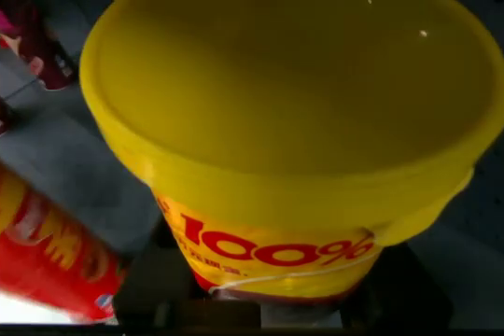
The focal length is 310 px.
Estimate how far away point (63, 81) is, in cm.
51.2
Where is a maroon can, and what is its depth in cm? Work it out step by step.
Pixel: (12, 15)
Endpoints: (12, 49), (45, 25)
Apparent span = sqrt((45 - 12)**2 + (49 - 25)**2) = 41 px
Actual span ~ 6.0 cm
Distance from the camera = focal length * actual span / apparent span = 310 * 6.0 / 41 = 45.4 cm
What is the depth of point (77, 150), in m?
0.44
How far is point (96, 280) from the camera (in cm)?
23.5
